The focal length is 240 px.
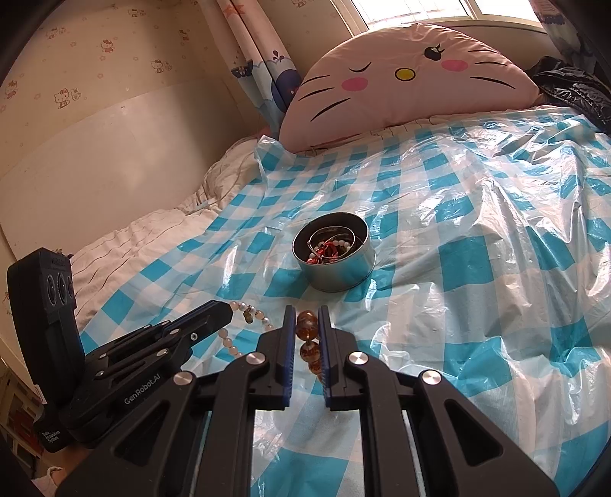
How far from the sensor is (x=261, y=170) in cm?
72.3

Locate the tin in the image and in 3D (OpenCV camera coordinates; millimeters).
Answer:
(338,281), at (37, 29, 270)

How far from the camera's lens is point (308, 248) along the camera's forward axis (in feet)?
1.035

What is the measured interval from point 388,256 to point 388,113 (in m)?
0.694

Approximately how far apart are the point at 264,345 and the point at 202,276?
34.9 cm

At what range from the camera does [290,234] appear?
413 mm

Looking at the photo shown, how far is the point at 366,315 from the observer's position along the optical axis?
0.740 feet

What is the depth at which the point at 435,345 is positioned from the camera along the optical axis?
16.7 centimetres

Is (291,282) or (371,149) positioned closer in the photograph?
(291,282)

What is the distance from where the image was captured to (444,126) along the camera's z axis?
55.6cm

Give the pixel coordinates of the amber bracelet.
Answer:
(306,338)

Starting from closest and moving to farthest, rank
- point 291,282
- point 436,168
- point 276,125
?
point 291,282 < point 436,168 < point 276,125

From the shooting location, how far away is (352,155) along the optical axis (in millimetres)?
716

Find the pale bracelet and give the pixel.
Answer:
(250, 312)

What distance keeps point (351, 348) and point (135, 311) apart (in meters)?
0.399

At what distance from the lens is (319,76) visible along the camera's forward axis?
727 mm

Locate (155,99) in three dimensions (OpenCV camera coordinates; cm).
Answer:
(-67.2, -69.9, 70.7)

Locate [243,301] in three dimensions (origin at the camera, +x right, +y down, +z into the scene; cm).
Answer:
(-8.7, 6.2, 30.9)

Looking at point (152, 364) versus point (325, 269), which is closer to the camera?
point (152, 364)

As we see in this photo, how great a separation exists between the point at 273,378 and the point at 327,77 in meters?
0.981
